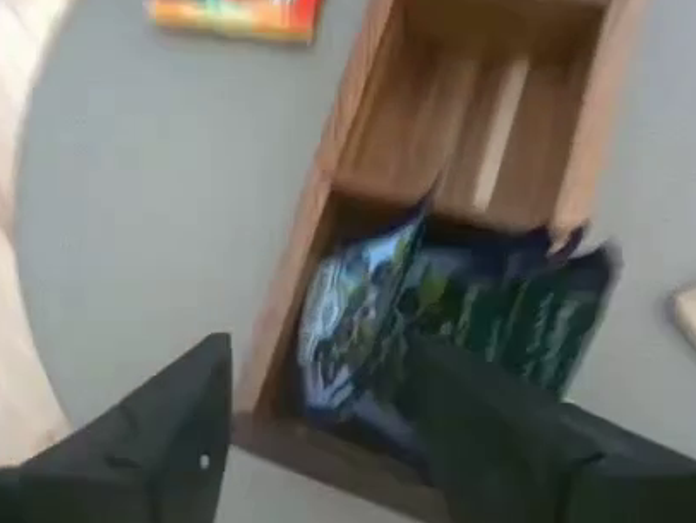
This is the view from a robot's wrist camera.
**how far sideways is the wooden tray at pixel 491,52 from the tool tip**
Roughly 73 millimetres to the right.

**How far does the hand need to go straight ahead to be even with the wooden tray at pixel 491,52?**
132 millimetres.

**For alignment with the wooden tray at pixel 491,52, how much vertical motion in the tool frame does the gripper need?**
Nudge it 56 millimetres up.

